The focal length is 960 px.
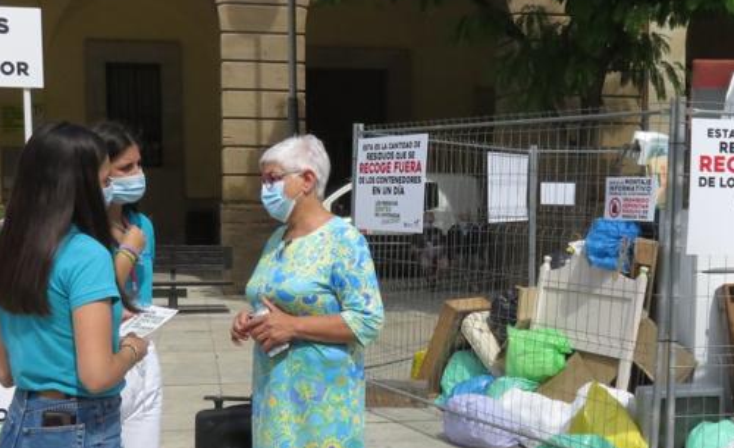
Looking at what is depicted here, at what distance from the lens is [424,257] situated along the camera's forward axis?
23.0ft

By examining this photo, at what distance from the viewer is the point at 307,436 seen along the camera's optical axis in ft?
10.1

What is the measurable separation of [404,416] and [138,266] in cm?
346

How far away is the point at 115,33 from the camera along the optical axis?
18220 millimetres

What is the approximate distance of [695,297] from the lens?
17.9ft

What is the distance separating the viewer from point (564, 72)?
401 inches

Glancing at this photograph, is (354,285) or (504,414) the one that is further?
(504,414)

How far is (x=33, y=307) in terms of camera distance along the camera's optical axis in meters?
2.59

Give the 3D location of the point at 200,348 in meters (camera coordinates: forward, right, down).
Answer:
(9.48, -1.56, 1.18)

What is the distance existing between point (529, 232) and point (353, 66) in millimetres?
12304

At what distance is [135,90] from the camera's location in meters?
18.6

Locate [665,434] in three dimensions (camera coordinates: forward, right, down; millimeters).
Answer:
(4685, 1477, 1040)

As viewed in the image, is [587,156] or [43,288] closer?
[43,288]

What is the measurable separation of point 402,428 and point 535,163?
6.75 ft

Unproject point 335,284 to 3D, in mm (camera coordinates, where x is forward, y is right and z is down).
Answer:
(3005, -92, 184)

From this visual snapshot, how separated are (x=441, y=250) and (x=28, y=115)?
3374 mm

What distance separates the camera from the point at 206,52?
18523mm

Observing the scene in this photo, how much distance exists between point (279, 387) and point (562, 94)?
313 inches

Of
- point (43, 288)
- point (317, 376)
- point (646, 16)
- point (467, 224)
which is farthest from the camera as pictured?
point (646, 16)

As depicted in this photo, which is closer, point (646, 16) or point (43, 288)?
point (43, 288)

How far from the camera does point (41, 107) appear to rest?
18.0m

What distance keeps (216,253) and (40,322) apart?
960 centimetres

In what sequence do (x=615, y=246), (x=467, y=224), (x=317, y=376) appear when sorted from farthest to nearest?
(x=467, y=224) > (x=615, y=246) > (x=317, y=376)
